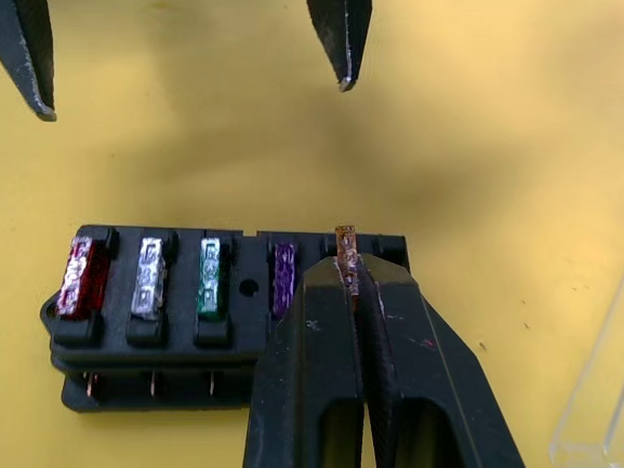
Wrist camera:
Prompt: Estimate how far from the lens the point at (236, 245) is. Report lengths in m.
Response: Approx. 0.121 metres.

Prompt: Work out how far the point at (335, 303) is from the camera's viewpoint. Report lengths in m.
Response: Approx. 0.071 metres.

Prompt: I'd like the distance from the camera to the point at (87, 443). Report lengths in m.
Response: Approx. 0.116 metres.

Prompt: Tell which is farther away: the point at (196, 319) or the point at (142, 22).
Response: The point at (142, 22).

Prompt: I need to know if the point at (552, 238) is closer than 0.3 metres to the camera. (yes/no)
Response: Yes.

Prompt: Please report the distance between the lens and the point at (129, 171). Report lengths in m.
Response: Approx. 0.158 metres.

